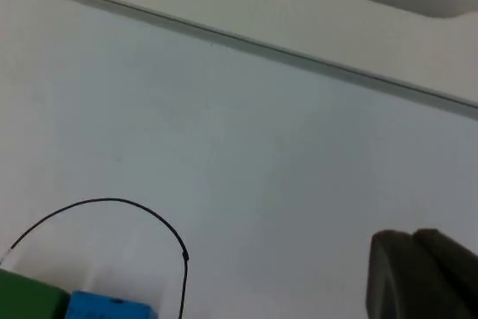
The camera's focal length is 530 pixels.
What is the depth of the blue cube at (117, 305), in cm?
32.4
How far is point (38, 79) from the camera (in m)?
0.477
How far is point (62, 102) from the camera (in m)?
0.465
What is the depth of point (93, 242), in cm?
40.4
